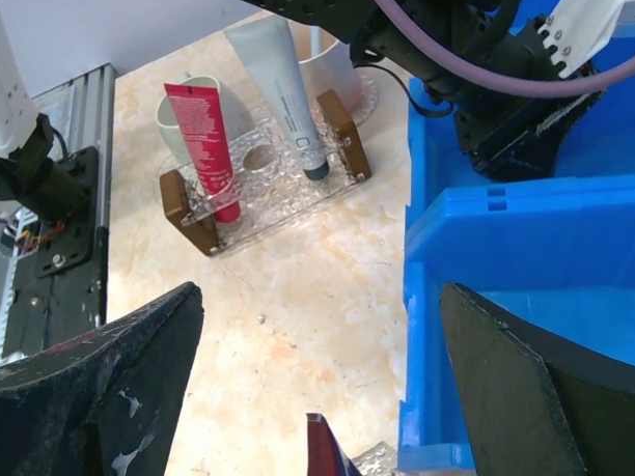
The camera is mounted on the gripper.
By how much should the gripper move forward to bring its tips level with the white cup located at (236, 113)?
31.8 cm
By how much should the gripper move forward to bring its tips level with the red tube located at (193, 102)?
22.9 cm
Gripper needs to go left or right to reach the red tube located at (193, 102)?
left
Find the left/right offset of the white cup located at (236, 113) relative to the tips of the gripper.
left by 10.0 cm
